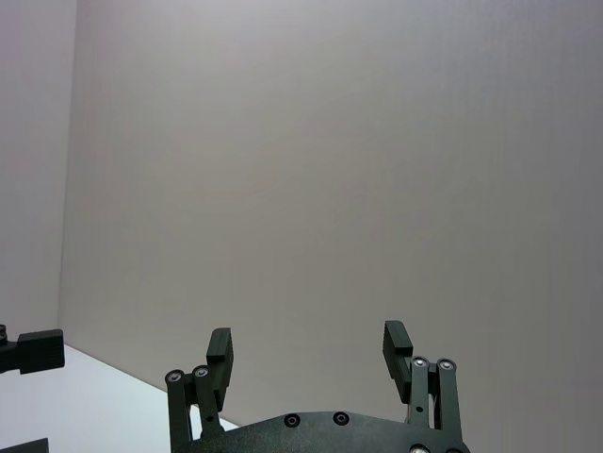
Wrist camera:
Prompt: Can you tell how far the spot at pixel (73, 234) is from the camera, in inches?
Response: around 30.3 inches

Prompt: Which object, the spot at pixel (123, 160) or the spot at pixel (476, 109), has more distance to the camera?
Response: the spot at pixel (123, 160)

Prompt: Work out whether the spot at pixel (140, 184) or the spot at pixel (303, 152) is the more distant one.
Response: the spot at pixel (140, 184)

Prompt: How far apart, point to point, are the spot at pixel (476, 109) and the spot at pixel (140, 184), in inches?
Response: around 20.8 inches

